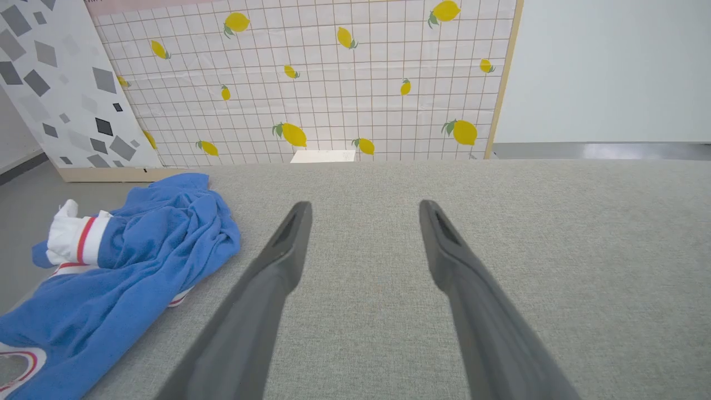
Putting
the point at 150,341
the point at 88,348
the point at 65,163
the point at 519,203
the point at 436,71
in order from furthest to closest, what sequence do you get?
the point at 65,163, the point at 436,71, the point at 519,203, the point at 150,341, the point at 88,348

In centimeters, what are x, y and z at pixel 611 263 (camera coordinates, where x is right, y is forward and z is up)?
(24.1, 24.1, -6.9)

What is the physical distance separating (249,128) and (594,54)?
123.9 centimetres

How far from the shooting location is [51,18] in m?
0.803

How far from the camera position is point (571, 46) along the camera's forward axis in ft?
2.951

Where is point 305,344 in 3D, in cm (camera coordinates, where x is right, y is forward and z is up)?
(-3.6, 20.9, -12.0)

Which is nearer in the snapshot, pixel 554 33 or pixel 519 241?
pixel 519 241

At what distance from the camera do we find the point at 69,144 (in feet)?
3.552

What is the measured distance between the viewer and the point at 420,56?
2.623 ft

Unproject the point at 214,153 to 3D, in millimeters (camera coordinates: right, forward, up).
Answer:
(-534, 1052, 141)

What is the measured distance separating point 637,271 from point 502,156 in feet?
3.350

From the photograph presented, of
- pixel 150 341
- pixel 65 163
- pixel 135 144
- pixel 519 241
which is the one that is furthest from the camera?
pixel 65 163

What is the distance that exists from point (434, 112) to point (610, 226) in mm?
676

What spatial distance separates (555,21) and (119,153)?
5.529ft

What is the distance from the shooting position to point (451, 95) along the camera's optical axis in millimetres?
853

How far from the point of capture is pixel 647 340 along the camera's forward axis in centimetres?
18.4

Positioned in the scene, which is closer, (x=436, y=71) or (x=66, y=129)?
(x=436, y=71)

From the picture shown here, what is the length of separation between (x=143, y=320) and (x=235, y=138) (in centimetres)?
90.1

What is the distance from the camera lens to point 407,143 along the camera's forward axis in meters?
0.956

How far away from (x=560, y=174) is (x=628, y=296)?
0.212 m

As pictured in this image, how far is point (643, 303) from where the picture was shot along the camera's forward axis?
20.7 cm

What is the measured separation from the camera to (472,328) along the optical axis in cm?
6.3

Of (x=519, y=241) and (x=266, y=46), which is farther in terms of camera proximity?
(x=266, y=46)
